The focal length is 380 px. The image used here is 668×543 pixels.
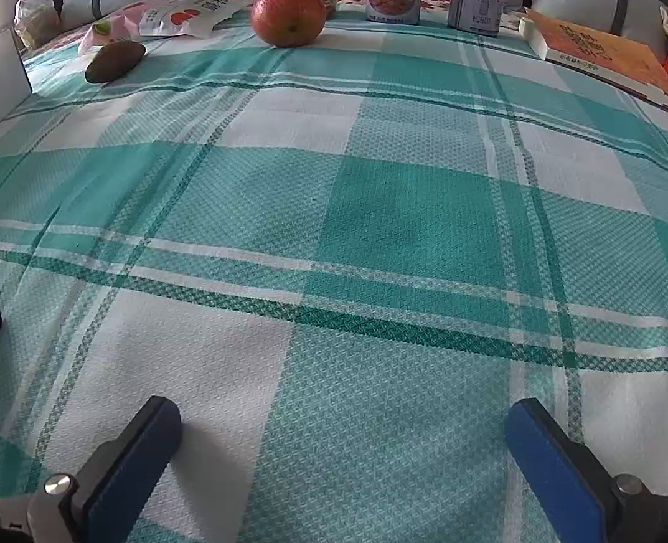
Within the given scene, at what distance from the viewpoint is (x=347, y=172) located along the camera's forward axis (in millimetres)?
179

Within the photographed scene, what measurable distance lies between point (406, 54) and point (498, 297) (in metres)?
0.258

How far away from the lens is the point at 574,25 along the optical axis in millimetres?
367

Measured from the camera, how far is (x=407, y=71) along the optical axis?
10.49 inches

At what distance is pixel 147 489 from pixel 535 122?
0.284 m

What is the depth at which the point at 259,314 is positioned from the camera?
0.129m

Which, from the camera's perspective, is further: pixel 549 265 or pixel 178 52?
pixel 178 52

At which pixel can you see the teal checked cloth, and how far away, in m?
[368,236], 0.152 m

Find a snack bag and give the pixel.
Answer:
(167, 19)

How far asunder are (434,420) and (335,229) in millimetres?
84

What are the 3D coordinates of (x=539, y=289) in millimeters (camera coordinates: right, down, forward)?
(80, 6, 135)

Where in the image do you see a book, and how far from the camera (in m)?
(604, 50), 0.324 m

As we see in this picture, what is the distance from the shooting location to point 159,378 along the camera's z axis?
0.114 metres

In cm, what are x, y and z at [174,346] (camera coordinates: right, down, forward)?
(-5.5, 2.5, 12.1)

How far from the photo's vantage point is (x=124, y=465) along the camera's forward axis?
6.9 cm

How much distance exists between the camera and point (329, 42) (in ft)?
1.032

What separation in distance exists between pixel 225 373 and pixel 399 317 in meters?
0.061

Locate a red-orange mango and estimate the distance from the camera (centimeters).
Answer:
(287,14), 27.3 centimeters

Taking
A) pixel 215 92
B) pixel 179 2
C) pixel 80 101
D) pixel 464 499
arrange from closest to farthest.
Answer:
pixel 464 499
pixel 215 92
pixel 80 101
pixel 179 2

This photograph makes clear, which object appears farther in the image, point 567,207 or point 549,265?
point 567,207

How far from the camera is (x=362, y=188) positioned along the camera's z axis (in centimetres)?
17.1

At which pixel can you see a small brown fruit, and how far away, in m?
[115, 61], 0.283 m
